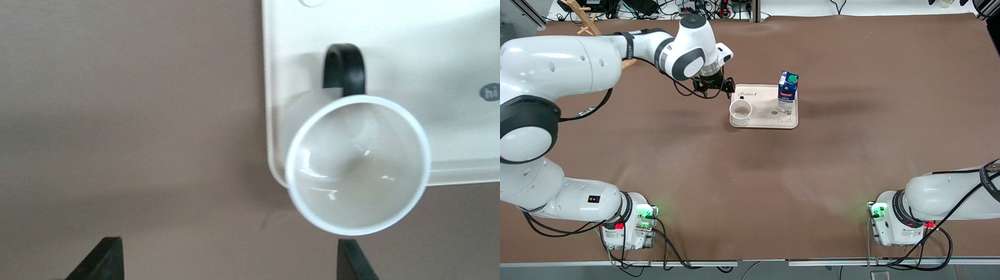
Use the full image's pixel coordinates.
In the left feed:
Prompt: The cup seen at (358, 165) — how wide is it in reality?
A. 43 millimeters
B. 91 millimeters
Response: B

